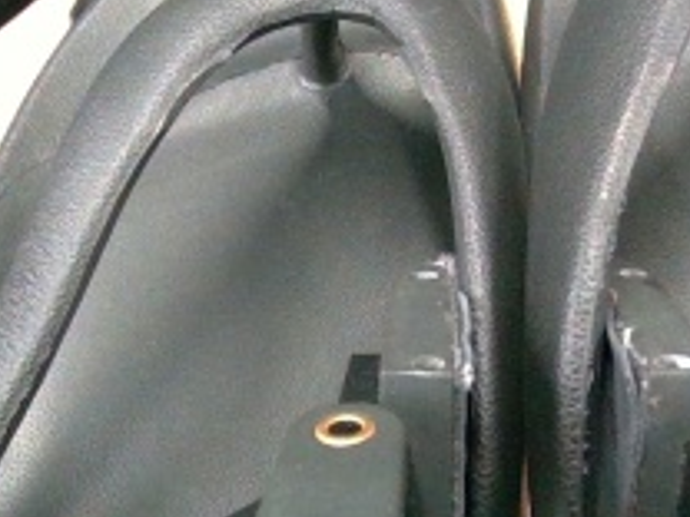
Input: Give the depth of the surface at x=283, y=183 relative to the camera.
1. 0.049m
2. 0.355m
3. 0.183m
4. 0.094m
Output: 3
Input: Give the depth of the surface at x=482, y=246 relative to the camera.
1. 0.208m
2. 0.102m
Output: 2
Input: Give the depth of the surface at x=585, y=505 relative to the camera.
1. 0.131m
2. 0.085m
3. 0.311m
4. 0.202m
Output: 2
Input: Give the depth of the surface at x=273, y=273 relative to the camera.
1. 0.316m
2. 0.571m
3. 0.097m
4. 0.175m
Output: 4
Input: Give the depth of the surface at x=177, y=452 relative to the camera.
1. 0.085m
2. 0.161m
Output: 2
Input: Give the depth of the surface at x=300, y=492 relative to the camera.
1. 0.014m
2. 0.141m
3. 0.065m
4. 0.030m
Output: 3
